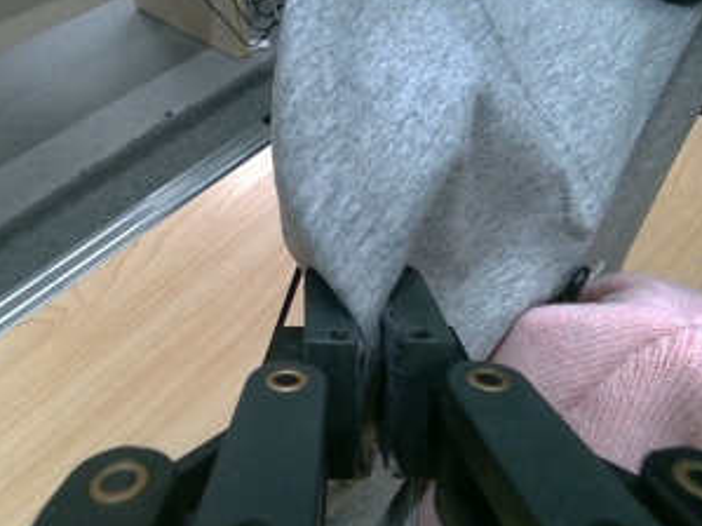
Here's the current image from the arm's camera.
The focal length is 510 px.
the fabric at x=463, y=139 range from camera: 10.5 centimetres
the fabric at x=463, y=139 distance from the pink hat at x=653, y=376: 6.8 centimetres
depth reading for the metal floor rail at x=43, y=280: 106.1 centimetres
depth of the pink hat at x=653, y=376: 11.7 centimetres
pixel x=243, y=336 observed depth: 33.7 centimetres
